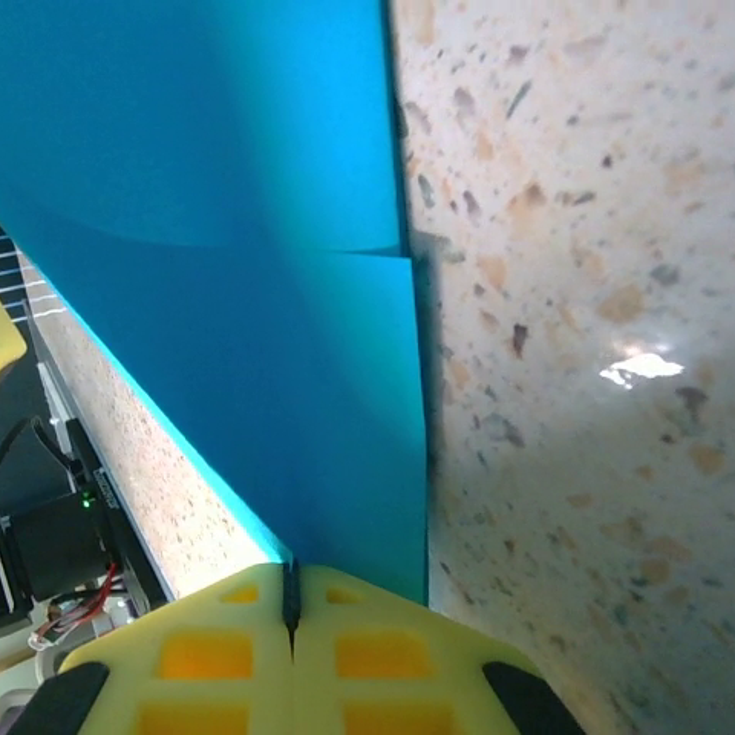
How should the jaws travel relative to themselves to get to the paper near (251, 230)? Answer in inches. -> 0.2 in left, 2.1 in up, 0.6 in forward.
